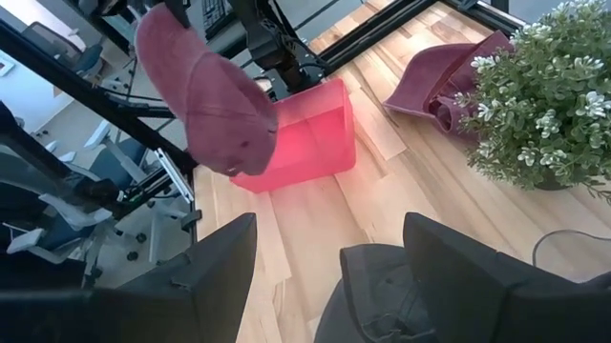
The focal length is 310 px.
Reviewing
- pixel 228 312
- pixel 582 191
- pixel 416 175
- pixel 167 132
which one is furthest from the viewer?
pixel 167 132

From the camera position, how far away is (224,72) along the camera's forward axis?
0.399 metres

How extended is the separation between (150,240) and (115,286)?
38.7cm

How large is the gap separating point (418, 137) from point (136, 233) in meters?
2.311

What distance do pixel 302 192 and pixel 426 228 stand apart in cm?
51.2

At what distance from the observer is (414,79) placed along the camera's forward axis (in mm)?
588

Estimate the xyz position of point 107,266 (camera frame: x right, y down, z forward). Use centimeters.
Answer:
(-145.3, 68.9, 227.9)

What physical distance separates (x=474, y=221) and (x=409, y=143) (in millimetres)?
173

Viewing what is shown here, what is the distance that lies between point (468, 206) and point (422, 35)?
414 millimetres

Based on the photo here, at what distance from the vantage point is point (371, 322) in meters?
0.397

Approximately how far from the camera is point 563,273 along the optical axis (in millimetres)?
347

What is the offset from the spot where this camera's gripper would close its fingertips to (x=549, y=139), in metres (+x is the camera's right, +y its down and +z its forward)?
(0.211, -0.049, 0.167)

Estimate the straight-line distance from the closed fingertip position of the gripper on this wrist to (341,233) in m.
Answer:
0.416

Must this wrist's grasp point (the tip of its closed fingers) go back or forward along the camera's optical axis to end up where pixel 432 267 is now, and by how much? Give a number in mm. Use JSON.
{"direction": "back", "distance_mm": 23}

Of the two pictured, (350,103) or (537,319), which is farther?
(350,103)

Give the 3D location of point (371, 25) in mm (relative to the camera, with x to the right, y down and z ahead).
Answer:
(167, -361, 748)

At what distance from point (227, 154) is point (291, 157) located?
0.258 m

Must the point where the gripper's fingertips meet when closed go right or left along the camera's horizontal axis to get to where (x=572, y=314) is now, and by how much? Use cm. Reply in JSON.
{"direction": "right", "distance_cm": 3.1}

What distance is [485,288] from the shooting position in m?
0.066

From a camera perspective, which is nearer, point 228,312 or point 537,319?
point 537,319

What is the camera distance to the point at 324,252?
0.512 m

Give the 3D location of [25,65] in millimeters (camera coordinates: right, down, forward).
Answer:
(-503, -197, 556)

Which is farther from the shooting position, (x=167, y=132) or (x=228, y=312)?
(x=167, y=132)

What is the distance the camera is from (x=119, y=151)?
64.99 inches

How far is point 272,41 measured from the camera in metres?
0.635

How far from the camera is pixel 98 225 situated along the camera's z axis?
2.155m

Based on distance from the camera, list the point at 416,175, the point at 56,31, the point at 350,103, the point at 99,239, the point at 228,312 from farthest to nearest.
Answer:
the point at 56,31
the point at 99,239
the point at 350,103
the point at 416,175
the point at 228,312
